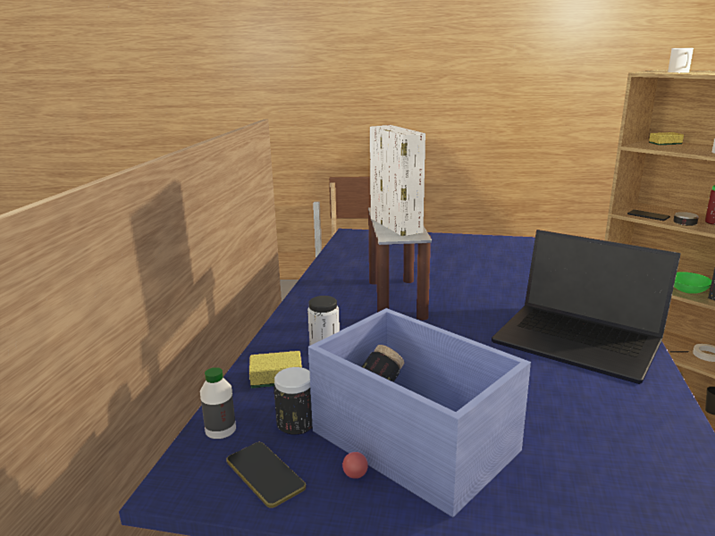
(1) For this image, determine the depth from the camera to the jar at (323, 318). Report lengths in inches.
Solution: Approximately 49.7 inches
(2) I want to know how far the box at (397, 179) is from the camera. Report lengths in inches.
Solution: Approximately 53.1 inches
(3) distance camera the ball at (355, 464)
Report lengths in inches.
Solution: Approximately 35.7 inches
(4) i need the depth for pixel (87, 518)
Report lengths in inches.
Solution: Approximately 47.0 inches
